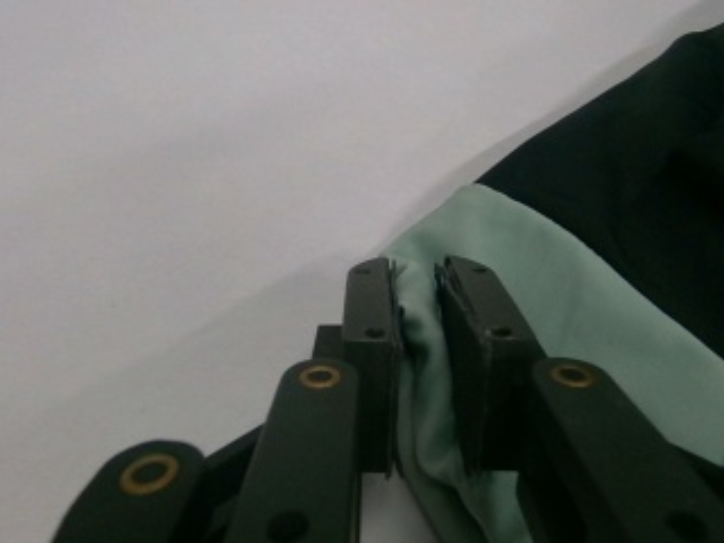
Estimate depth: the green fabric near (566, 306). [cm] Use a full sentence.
Seen from the camera, the green fabric near (566, 306) lies at a depth of 10.9 centimetres.
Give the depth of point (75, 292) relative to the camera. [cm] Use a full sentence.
Point (75, 292) is at a depth of 10.6 centimetres.
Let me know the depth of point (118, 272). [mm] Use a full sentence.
Point (118, 272) appears at a camera distance of 110 millimetres.
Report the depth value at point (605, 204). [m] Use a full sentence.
The range from the camera to point (605, 204) is 0.138 metres.
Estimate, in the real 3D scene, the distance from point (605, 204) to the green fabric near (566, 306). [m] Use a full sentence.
Measured point to point, point (605, 204) and the green fabric near (566, 306) are 0.046 metres apart.
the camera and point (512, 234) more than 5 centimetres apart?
yes
